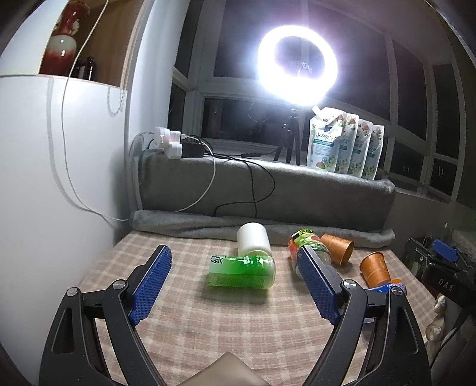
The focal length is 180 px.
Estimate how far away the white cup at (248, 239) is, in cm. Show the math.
True size ≈ 6.7 cm
Edges: (237, 240), (268, 239)
Size in pixels = √((268 − 237)² + (240 − 239)²) = 31 px
Distance = focal length × true size ÷ size in pixels = 180 × 6.7 ÷ 31 = 38.9 cm
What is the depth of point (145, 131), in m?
0.536
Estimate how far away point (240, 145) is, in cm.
118.2
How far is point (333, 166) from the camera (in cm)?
54.7
